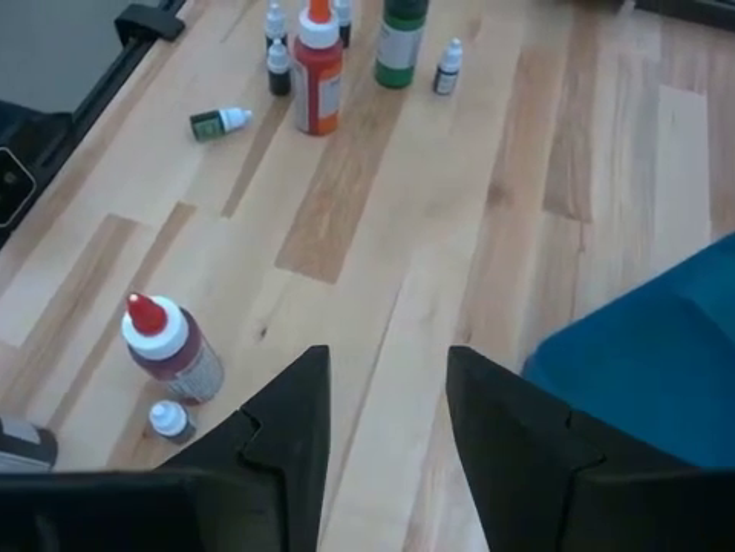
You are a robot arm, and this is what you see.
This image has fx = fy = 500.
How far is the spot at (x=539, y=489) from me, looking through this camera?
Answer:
67 mm
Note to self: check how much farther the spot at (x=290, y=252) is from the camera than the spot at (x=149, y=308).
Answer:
144 mm
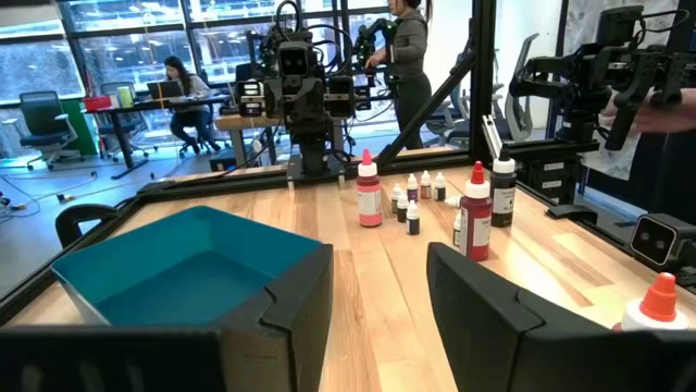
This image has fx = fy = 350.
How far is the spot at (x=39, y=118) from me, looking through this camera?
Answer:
3910 mm
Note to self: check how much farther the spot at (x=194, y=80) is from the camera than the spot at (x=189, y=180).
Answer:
2915 mm
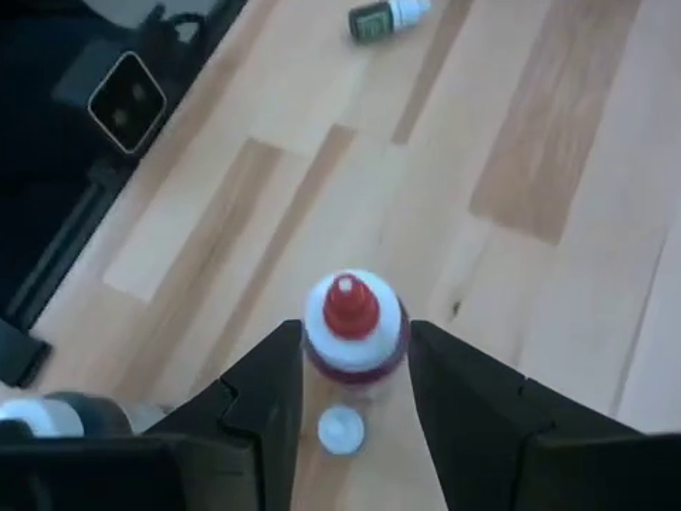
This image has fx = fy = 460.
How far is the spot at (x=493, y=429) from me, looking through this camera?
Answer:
68 mm
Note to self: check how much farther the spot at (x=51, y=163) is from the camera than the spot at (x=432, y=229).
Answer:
69 mm
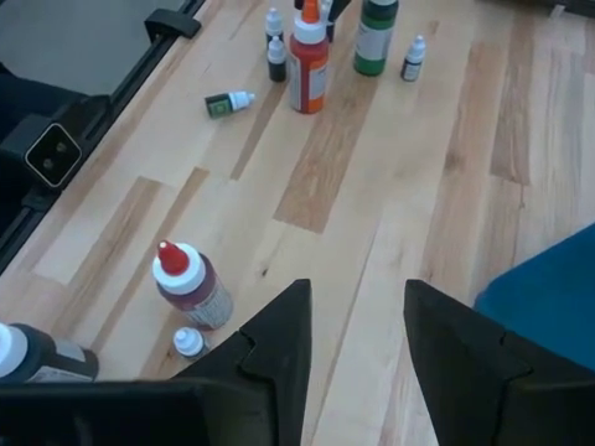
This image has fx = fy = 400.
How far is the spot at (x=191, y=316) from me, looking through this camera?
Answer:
271 mm
